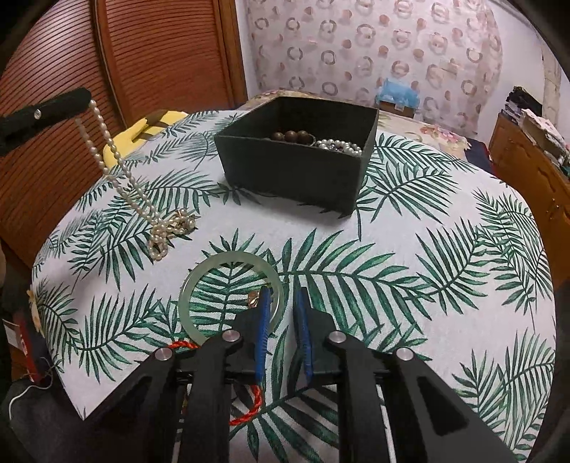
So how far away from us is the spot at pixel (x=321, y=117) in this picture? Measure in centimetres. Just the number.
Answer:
23.4
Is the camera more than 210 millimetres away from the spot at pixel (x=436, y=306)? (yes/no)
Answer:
no
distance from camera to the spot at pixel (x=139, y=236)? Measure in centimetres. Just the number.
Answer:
18.4
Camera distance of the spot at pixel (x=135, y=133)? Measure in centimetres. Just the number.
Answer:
51.9
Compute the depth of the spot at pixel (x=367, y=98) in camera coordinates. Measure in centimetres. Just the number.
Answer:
158.3
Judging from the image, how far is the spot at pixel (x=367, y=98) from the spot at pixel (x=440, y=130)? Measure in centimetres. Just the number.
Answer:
94.7
